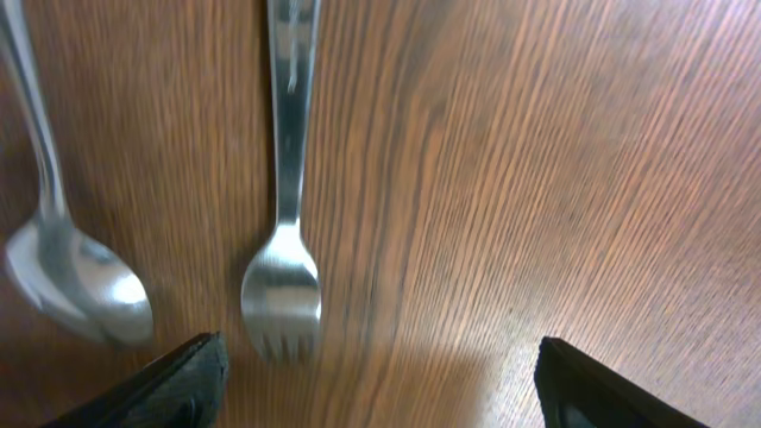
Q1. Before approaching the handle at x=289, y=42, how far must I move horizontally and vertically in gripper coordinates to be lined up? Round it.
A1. You'd move 2 cm left and 7 cm up.

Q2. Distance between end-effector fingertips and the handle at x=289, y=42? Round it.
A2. I'd put it at 9 cm.

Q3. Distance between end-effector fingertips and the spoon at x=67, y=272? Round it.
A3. I'd put it at 12 cm.

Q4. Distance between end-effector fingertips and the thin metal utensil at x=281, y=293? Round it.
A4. I'd put it at 6 cm.

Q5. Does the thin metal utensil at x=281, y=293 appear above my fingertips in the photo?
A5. Yes.

